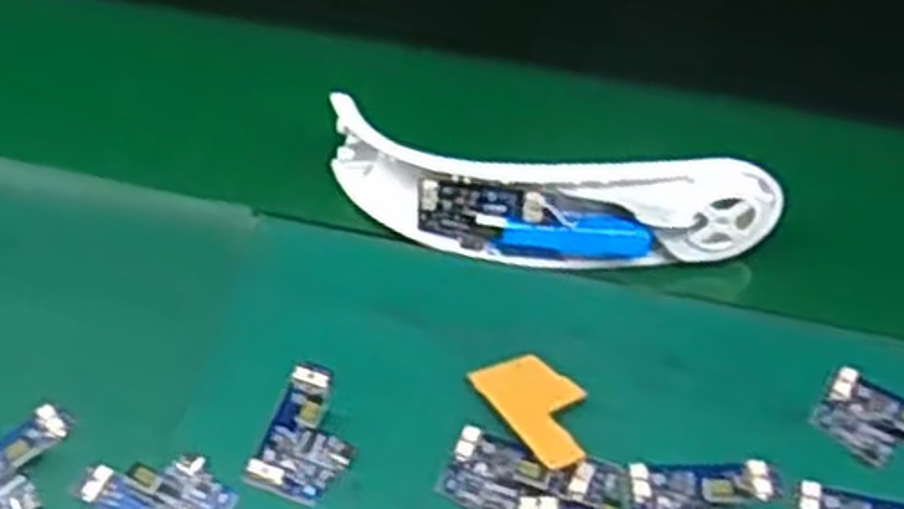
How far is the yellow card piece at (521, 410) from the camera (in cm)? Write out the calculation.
Edge pixels: (498, 362), (584, 459)
True size ≈ 5.1 cm
Size in pixels = √((584 − 498)² + (459 − 362)²) = 130 px
Focal length ≈ 1170 px
Distance from the camera = focal length × true size ÷ size in pixels = 1170 × 5.1 ÷ 130 = 45.9 cm
